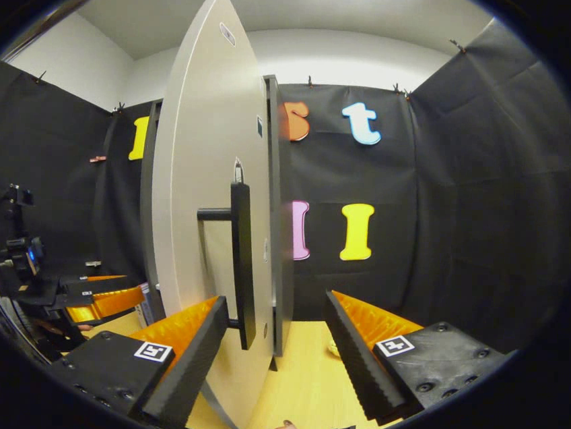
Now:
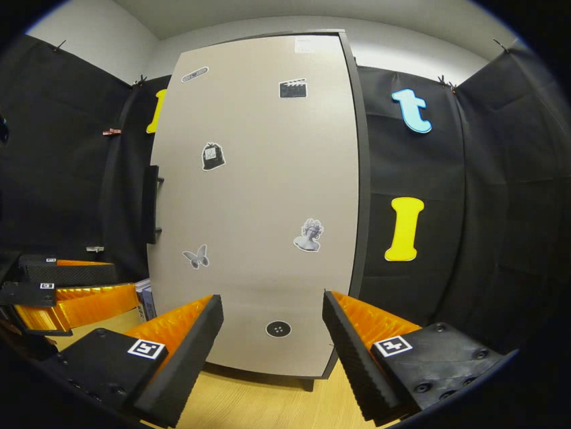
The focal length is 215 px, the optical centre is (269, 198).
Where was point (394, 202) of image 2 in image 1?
[344, 208]
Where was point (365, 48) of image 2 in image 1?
[323, 63]
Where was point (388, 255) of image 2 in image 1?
[343, 255]
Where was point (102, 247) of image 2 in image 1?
[99, 262]
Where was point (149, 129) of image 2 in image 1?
[131, 156]
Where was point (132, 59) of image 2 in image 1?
[109, 84]
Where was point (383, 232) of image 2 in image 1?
[336, 235]
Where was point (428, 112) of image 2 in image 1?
[378, 122]
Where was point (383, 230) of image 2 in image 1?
[336, 234]
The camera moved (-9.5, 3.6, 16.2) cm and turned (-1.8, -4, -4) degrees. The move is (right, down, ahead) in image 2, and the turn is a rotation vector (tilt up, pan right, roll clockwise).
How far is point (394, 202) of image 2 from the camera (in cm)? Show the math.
Same point in image 1: (344, 208)
Lens distortion: too large to triangulate
Depth by eye: about 77.9 cm
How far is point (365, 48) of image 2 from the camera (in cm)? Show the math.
Same point in image 1: (323, 63)
Lens distortion: too large to triangulate
Depth by eye: about 91.5 cm
